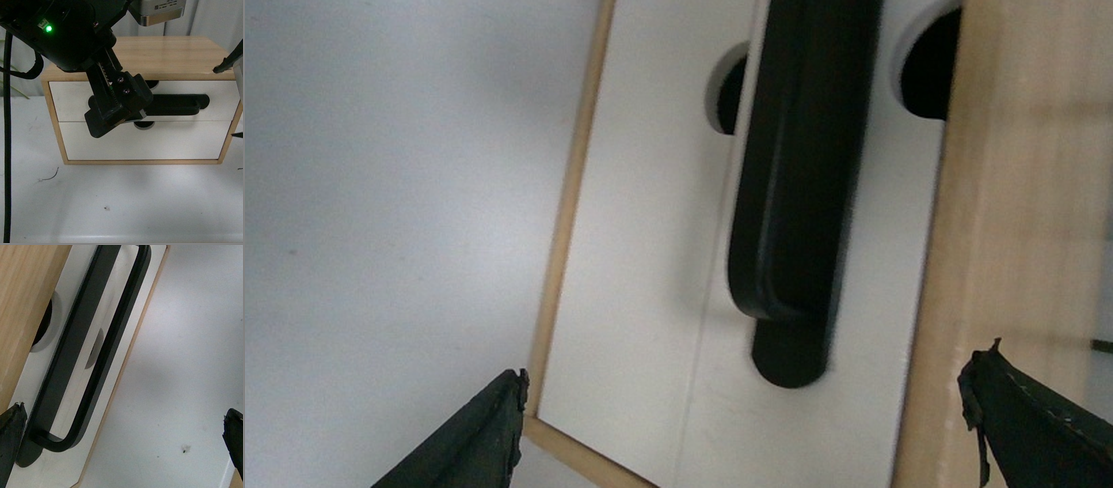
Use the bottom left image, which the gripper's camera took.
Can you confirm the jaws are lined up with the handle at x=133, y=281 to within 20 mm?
no

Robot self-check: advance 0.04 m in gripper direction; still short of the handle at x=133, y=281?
yes

